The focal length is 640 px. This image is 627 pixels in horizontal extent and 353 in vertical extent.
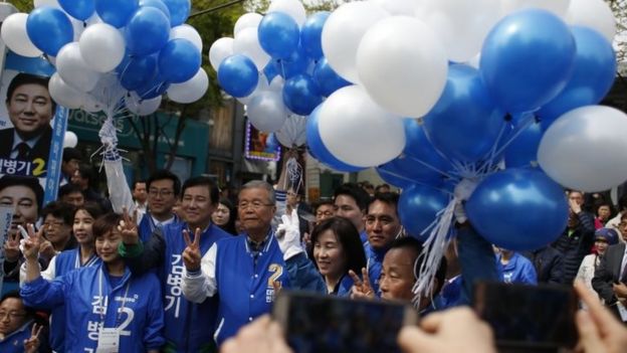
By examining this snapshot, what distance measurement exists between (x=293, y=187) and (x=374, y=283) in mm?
1771

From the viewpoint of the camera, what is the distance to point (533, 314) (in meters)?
0.88

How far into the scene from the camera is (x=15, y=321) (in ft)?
12.8

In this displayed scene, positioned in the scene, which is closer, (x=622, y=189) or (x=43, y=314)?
(x=43, y=314)

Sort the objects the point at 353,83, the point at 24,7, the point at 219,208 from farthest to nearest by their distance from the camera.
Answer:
1. the point at 24,7
2. the point at 219,208
3. the point at 353,83

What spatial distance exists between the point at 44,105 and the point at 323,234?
3.58 meters

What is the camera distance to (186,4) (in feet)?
17.1

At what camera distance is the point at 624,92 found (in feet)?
45.4

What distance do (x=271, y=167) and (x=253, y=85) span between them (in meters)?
17.1

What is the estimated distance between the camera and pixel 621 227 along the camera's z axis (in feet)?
19.9

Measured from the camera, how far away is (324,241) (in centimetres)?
343

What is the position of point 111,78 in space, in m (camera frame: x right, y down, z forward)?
(-1.46, -0.70, 4.60)

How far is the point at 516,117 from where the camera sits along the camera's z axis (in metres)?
2.34

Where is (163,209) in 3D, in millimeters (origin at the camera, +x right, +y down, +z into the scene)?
(-1075, 237, 4555)

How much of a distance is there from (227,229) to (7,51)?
248 cm

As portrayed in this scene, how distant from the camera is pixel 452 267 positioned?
315cm

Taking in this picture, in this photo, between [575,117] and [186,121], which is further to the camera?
[186,121]

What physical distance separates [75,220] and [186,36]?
1.64 metres

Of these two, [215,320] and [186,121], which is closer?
[215,320]

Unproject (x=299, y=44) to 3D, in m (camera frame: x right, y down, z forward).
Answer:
(-0.11, -1.03, 4.96)

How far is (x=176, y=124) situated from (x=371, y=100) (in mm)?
17010

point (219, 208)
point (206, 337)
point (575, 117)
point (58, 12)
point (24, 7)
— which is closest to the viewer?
point (575, 117)

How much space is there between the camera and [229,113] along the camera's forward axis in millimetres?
21219
